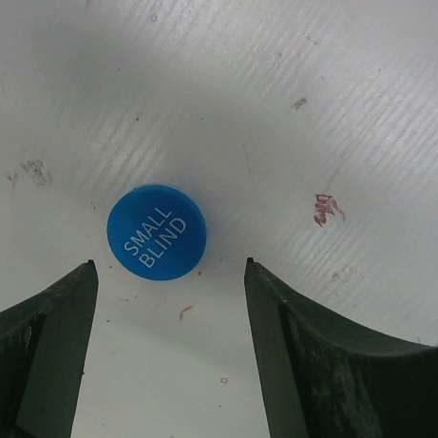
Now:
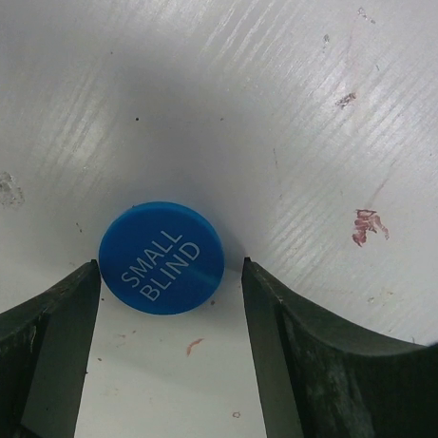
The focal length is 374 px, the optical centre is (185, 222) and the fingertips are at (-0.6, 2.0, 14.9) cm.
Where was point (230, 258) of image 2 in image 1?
[212, 233]
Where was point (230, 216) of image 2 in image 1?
[211, 198]
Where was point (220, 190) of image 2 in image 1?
[203, 176]
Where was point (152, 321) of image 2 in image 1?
[150, 286]
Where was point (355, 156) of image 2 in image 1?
[311, 149]
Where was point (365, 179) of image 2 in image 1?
[320, 168]
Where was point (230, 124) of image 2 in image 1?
[209, 123]
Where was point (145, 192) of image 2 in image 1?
[144, 176]
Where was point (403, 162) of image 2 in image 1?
[351, 155]
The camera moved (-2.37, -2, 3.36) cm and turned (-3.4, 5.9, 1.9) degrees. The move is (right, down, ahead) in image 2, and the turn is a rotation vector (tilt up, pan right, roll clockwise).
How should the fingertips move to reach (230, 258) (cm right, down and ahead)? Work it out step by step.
In image 1: (212, 233)
Lens distortion: small
Without the rotation = (212, 233) rotated by (3.4, -5.9, -1.9) degrees = (173, 211)
Parallax in x = 173 − 230 = -57 px
Pixels from centre = 173 − 185 = -12 px
Depth = (focal length × move right − pixels from centre × move ahead) / parallax = (374 × (-2.37) − (-12) × 3.36) / (-57) = (-886.38 − (-40.32)) / (-57) = -846.06 / (-57) = 14.8 cm
Right of the camera = (x − centre x) × depth / focal length = (230 − 185) × 14.8 / 374 = 1.8 cm
Down from the camera = (y − centre y) × depth / focal length = (258 − 222) × 14.8 / 374 = 1.4 cm
Offset = (right, down, depth) − fingertips = (1.8, 1.4, 14.8) − (-0.6, 2.0, 14.9) = (2.4, -0.6, -0.1) cm
Is that point where the fingertips would close? maybe
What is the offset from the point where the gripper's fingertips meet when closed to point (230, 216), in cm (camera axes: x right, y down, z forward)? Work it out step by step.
In image 1: (211, 198)
Lens distortion: small
Without the rotation = (211, 198) rotated by (3.4, -5.9, -1.9) degrees = (171, 175)
Parallax in x = 171 − 230 = -59 px
Pixels from centre = 171 − 185 = -14 px
Depth = (focal length × move right − pixels from centre × move ahead) / parallax = (374 × (-2.37) − (-14) × 3.36) / (-59) = (-886.38 − (-47.04)) / (-59) = -839.34 / (-59) = 14.2 cm
Right of the camera = (x − centre x) × depth / focal length = (230 − 185) × 14.2 / 374 = 1.7 cm
Down from the camera = (y − centre y) × depth / focal length = (216 − 222) × 14.2 / 374 = -0.2 cm
Offset = (right, down, depth) − fingertips = (1.7, -0.2, 14.2) − (-0.6, 2.0, 14.9) = (2.3, -2.2, -0.7) cm
Is that point where the fingertips would close? no
